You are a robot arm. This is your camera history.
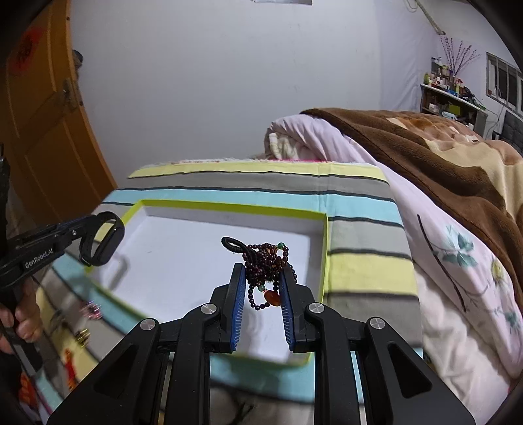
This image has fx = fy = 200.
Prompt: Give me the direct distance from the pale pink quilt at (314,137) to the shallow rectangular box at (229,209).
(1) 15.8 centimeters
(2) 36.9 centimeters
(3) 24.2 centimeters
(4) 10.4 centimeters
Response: (2)

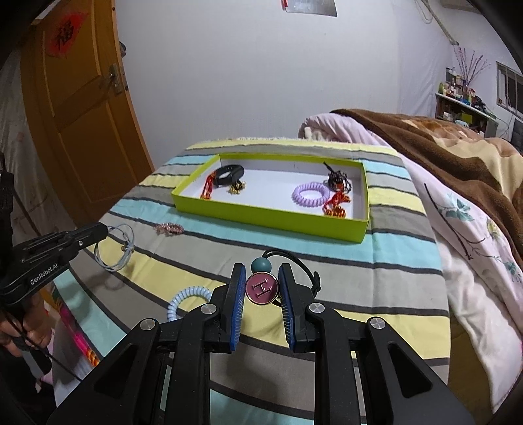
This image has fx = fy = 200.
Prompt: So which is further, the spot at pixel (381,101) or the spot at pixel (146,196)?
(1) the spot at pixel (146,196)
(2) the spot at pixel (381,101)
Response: (2)

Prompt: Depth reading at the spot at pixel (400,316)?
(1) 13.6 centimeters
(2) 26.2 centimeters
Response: (1)

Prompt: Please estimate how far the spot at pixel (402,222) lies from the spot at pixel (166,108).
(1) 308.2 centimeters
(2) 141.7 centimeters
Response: (2)

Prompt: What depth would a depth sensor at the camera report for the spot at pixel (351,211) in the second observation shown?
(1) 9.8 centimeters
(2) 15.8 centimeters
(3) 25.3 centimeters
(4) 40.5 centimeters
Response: (3)

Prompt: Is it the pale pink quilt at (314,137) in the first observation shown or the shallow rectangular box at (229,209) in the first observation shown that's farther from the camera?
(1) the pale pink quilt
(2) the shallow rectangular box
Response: (1)

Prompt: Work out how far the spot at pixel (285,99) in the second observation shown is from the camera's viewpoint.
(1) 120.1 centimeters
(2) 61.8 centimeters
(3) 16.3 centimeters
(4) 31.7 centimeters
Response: (1)

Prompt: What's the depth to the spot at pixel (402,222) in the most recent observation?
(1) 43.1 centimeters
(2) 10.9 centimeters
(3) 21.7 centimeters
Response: (3)

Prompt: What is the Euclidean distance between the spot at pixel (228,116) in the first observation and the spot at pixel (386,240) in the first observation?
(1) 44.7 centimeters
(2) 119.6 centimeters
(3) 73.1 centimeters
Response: (2)

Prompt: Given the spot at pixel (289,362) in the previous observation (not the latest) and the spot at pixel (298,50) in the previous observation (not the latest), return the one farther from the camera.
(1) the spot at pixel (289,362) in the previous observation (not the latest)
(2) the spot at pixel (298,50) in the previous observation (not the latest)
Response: (2)

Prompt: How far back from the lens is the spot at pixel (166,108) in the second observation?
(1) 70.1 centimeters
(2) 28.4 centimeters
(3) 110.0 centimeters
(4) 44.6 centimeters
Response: (3)

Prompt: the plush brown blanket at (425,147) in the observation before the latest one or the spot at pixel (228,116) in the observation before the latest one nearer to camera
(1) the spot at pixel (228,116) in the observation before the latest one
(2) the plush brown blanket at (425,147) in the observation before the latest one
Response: (2)

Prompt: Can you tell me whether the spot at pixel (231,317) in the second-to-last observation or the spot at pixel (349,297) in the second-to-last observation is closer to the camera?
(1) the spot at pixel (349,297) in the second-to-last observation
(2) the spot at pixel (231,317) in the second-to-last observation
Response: (2)

